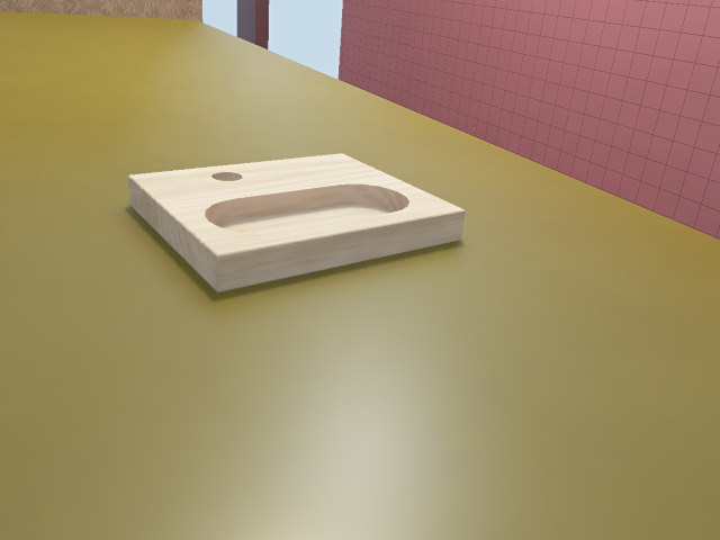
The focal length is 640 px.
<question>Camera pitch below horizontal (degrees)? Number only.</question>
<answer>25</answer>
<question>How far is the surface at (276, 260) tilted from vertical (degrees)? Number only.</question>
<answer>0</answer>
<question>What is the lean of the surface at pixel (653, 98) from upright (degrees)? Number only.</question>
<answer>0</answer>
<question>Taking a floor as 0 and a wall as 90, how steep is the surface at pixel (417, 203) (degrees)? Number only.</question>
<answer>0</answer>
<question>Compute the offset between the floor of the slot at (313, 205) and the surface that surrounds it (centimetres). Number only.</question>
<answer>1.1</answer>
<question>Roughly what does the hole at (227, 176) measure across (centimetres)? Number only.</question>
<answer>1.5</answer>
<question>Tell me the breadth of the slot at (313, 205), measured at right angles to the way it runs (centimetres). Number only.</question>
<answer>4.2</answer>
